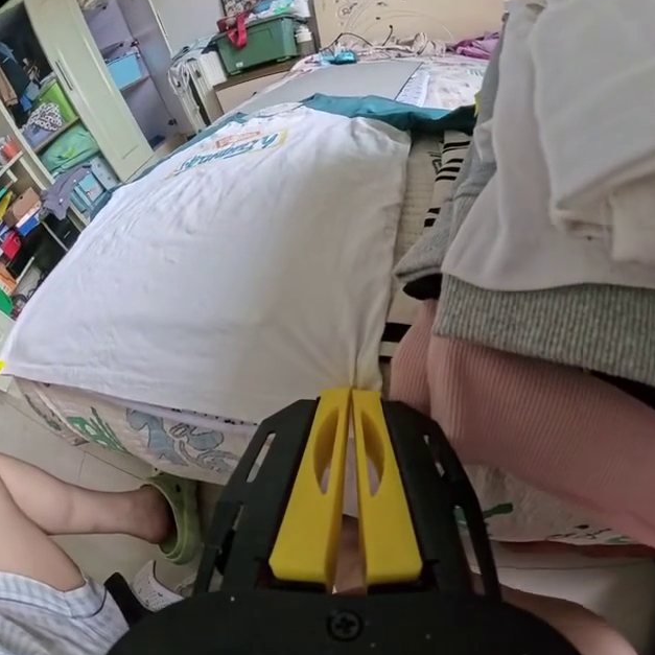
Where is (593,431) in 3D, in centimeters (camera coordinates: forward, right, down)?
(8.8, 11.5, 3.8)

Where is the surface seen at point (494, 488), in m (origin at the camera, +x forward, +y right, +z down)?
(0.193, 0.140, 0.128)

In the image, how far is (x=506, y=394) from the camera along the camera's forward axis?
4.56 inches

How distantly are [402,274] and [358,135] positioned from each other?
1.288 feet

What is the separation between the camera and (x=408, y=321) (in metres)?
0.210

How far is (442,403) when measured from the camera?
137 millimetres

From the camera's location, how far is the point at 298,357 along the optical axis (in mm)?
210

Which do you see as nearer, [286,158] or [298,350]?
[298,350]

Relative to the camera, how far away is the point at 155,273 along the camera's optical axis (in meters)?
0.322

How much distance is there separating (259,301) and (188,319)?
7.3cm

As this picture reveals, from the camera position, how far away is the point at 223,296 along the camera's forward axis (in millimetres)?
264

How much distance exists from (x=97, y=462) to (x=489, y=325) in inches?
56.89

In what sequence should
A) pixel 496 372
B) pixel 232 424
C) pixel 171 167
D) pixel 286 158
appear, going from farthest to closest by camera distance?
pixel 171 167 → pixel 286 158 → pixel 232 424 → pixel 496 372

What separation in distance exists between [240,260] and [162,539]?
689mm

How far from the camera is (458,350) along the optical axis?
0.133 meters

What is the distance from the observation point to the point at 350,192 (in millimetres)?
324

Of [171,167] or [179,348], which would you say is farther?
[171,167]

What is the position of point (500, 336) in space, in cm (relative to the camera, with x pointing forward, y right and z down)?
(10.6, 6.9, 0.1)

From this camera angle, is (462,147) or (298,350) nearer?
(298,350)

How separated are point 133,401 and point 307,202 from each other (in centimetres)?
27.3

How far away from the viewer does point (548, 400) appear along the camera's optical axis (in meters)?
0.103

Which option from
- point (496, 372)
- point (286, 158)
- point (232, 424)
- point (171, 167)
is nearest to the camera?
point (496, 372)
